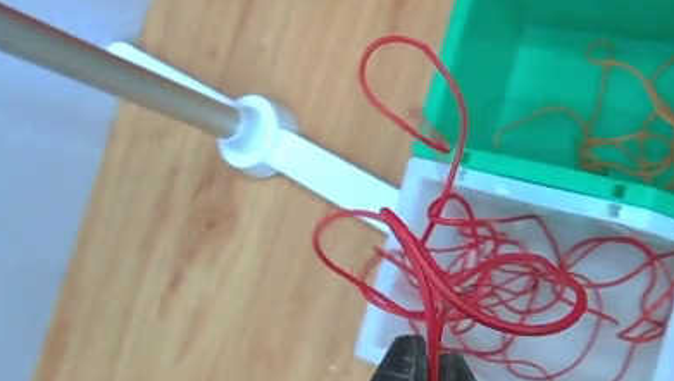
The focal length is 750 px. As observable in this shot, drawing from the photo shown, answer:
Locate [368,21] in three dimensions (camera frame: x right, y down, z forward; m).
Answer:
(0.025, -0.124, 0.568)

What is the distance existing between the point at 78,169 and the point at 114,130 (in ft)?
0.155

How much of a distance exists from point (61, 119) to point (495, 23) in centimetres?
39.7

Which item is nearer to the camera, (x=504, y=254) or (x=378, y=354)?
(x=378, y=354)

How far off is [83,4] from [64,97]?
0.079 m

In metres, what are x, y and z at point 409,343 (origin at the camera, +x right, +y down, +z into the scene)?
(0.014, 0.029, 0.139)

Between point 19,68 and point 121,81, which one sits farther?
point 19,68

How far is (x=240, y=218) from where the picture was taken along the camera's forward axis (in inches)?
23.73

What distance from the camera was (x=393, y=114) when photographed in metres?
0.538

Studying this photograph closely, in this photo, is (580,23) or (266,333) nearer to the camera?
(580,23)

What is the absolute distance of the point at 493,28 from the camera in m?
0.455

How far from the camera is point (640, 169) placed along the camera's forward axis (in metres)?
0.424

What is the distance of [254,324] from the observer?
1.888 feet

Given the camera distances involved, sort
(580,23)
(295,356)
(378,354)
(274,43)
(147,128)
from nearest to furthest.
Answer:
(378,354) < (580,23) < (295,356) < (274,43) < (147,128)

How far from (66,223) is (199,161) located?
0.151 metres

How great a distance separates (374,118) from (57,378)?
38.4 cm

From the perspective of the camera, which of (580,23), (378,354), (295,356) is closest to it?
(378,354)

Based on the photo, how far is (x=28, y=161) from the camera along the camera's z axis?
0.662 metres

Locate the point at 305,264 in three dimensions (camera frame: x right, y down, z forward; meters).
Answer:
(-0.021, 0.056, 0.558)

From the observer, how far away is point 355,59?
56.7 centimetres

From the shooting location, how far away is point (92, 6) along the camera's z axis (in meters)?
0.674

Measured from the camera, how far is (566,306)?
43.3 cm

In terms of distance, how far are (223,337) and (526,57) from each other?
1.022 feet
